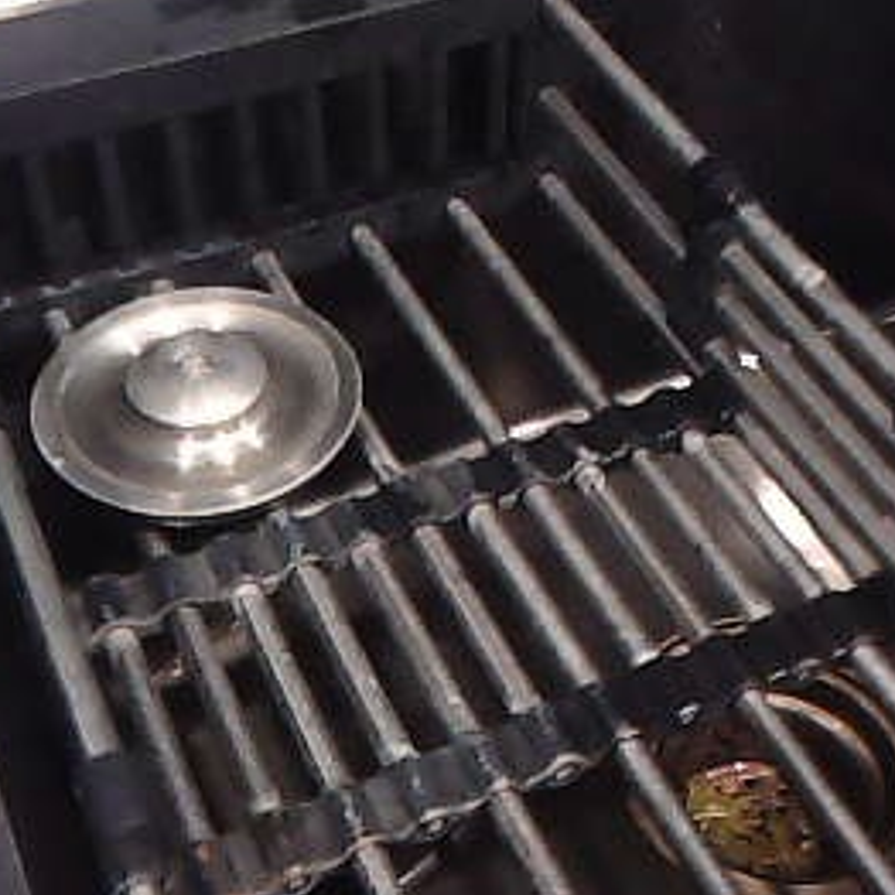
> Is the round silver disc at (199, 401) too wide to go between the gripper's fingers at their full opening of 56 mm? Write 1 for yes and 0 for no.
1
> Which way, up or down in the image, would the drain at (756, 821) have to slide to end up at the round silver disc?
up
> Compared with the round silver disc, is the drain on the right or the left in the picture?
right
